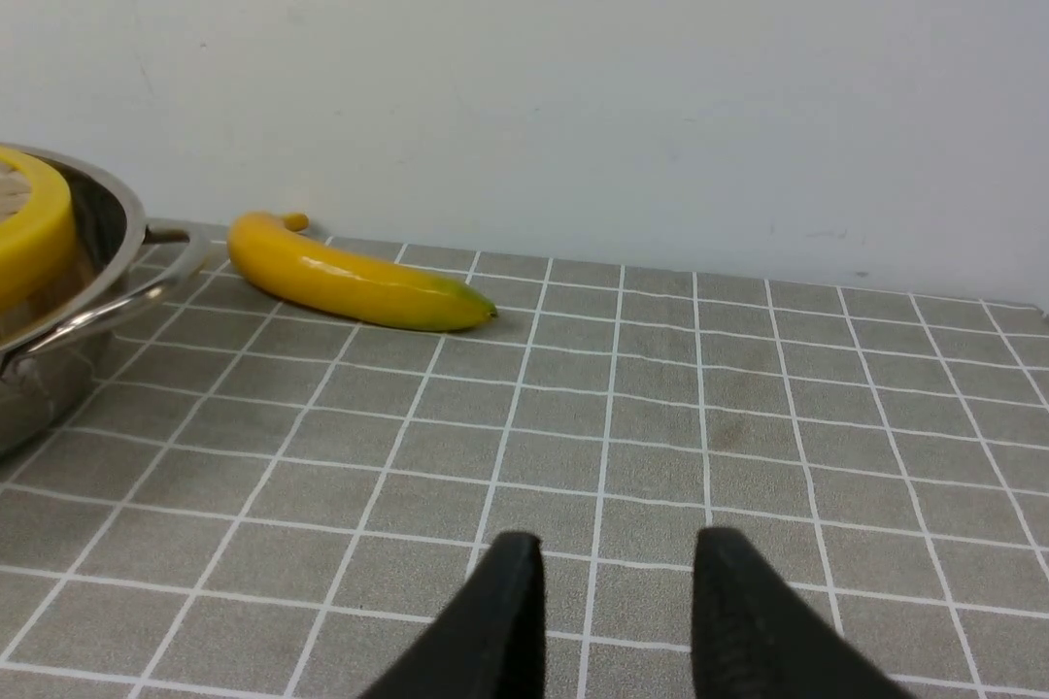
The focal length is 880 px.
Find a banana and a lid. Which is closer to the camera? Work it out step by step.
Banana: pixel (351, 284), depth ≈ 49.1 cm
Lid: pixel (14, 224), depth ≈ 36.1 cm
Depths: 36.1 < 49.1
Closer to the camera: lid
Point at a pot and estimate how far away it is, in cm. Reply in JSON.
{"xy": [17, 384], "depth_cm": 35.1}
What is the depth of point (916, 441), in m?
0.45
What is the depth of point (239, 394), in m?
0.44
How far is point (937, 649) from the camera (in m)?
0.33
